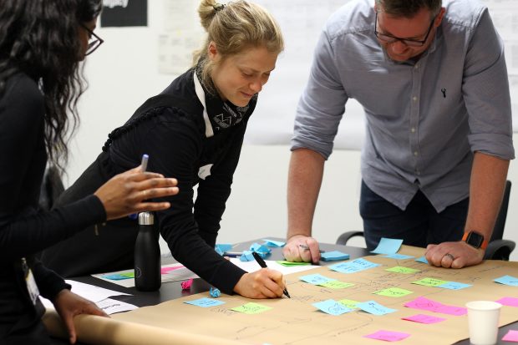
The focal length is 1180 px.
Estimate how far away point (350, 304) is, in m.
3.211
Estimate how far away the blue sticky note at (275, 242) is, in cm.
411.4
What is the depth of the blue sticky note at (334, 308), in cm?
315.8
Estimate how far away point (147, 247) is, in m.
3.376
